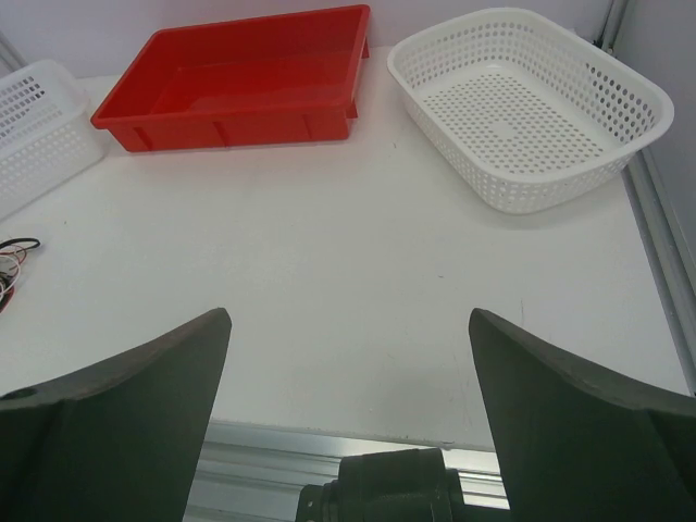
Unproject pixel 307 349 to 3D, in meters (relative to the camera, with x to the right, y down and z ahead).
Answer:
(-0.054, 0.099, 0.470)

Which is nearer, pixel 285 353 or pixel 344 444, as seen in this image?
pixel 344 444

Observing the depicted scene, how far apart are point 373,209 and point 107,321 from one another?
0.378 metres

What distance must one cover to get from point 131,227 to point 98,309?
0.465 ft

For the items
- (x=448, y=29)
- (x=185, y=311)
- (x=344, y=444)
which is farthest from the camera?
(x=448, y=29)

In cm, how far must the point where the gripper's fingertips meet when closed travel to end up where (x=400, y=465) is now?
15.2

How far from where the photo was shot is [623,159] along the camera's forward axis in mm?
455

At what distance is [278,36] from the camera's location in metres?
0.817

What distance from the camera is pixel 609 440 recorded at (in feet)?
0.216

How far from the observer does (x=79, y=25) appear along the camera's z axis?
865 millimetres

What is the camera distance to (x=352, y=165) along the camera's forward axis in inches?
24.98

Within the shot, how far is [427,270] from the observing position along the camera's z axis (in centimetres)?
50.2

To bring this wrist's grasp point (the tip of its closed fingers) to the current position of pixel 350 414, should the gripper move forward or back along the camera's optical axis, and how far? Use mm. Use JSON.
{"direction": "forward", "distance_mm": 273}

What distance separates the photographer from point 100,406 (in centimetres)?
7.1

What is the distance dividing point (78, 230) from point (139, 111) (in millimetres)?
268

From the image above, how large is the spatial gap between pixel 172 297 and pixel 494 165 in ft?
1.518

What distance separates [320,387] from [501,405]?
1.159 feet

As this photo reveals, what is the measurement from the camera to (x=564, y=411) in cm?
8.0

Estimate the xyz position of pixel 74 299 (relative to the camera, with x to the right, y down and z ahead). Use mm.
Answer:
(-383, 54, 567)

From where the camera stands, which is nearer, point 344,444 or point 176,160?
point 344,444

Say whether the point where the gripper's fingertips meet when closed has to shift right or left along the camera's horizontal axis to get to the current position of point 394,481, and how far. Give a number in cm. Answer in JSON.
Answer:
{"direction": "right", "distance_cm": 2.4}

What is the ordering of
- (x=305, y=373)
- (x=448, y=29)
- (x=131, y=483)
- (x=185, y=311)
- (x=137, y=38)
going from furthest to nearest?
(x=137, y=38)
(x=448, y=29)
(x=185, y=311)
(x=305, y=373)
(x=131, y=483)

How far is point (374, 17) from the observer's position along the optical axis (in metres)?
0.790

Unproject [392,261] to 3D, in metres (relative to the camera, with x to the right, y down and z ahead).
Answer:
(0.045, 0.001, 0.519)

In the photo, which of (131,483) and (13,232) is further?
(13,232)

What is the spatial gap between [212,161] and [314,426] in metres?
0.474

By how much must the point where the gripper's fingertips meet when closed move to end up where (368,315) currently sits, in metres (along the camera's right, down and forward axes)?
(0.016, 0.045, 0.332)
